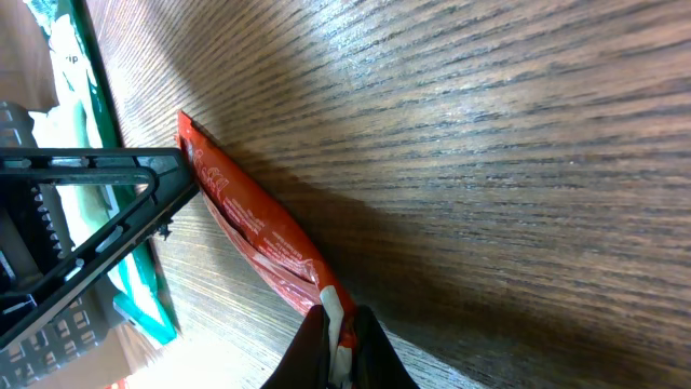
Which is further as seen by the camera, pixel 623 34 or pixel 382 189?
pixel 382 189

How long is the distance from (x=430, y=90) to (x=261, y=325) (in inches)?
5.30

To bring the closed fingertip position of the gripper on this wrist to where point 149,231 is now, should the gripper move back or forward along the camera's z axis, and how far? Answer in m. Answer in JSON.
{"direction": "forward", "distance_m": 0.039}

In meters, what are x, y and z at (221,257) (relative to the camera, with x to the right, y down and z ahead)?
(-0.060, 0.032, 0.174)

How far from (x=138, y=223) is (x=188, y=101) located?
5.6 cm

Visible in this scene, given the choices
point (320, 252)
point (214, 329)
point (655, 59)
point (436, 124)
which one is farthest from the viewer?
point (214, 329)

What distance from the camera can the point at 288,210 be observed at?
0.383 feet

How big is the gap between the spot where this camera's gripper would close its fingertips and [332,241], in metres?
0.023

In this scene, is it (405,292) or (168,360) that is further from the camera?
(168,360)

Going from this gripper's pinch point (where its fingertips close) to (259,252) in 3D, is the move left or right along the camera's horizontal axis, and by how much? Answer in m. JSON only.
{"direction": "left", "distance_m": 0.027}

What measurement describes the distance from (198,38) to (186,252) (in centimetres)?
13.2

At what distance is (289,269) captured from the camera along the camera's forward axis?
0.350 ft

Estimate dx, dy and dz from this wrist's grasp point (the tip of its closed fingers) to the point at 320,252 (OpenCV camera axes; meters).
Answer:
(-0.007, -0.016, 0.015)

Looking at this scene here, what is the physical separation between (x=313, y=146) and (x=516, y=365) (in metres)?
0.071

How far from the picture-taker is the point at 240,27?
0.353 feet

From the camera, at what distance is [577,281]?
0.192 ft

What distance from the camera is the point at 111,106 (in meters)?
0.243

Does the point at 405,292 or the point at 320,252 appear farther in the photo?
the point at 320,252

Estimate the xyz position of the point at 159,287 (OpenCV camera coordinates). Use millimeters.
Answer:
(-155, 80, 295)

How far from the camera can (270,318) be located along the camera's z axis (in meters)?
0.152

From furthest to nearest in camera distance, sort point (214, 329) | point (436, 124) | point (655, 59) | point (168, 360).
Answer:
point (168, 360) > point (214, 329) > point (436, 124) > point (655, 59)

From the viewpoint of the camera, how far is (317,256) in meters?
0.101

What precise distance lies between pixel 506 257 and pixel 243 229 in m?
0.085

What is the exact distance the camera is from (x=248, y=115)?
11.8cm

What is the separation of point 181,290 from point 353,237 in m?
0.197

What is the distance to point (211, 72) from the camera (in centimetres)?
12.9

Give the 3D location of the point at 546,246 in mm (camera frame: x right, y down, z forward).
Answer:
(36, 9, 61)
